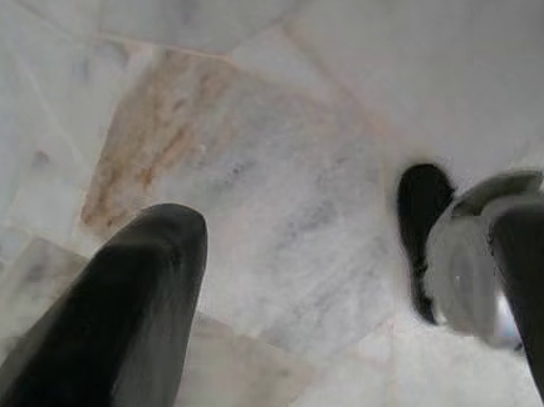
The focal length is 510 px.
[request] Estimate, in the real 3D scene, the distance from the spot at pixel 263,239 to the spot at pixel 224,260.
(A) 59 millimeters
(B) 28 millimeters
[reply] (A)
[request] How far does the spot at pixel 263,239 lie from the point of view of this shot?
(A) 650 millimeters
(B) 305 millimeters
(C) 143 millimeters
[reply] (A)
[request] What's the range from the camera to the spot at pixel 48,37?
(A) 326 millimeters
(B) 158 millimeters
(C) 672 millimeters
[reply] (C)
[request] How far off is the spot at pixel 324,81 from the spot at pixel 334,204?
(A) 321 millimeters
(B) 151 millimeters
[reply] (B)
[request] Let me know the depth of the spot at pixel 334,204.
(A) 385 millimeters
(B) 145 millimeters
(C) 628 millimeters
(D) 236 millimeters
[reply] (C)
